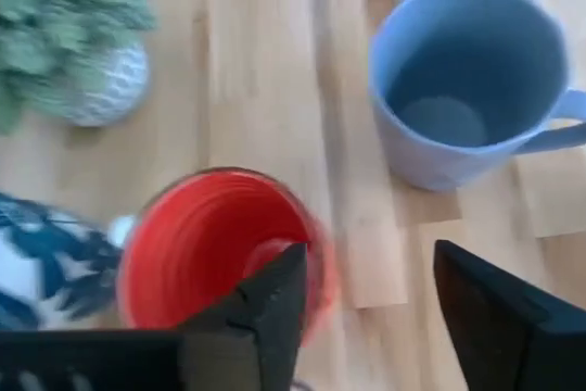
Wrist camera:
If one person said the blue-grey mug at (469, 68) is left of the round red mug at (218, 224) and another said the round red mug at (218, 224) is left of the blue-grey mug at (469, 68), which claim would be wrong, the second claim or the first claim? the first claim
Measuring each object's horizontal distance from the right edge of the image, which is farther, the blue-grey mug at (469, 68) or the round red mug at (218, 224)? the round red mug
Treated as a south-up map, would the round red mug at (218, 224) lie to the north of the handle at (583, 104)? yes
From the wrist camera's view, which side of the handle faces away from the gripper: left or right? right
